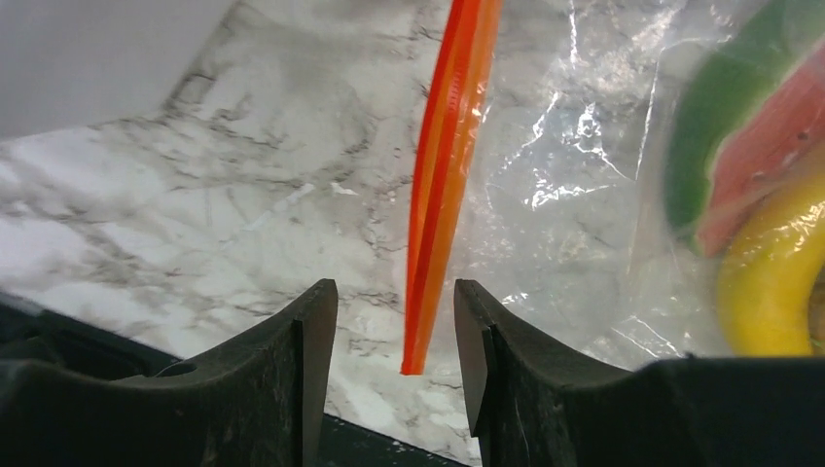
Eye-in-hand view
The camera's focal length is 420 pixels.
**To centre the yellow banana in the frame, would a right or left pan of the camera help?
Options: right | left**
right

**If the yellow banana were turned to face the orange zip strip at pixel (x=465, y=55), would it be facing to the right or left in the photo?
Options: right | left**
left

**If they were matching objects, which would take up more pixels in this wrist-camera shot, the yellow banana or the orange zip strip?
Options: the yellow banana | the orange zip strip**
the orange zip strip

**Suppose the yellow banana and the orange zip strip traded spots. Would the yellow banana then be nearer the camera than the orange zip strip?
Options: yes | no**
yes

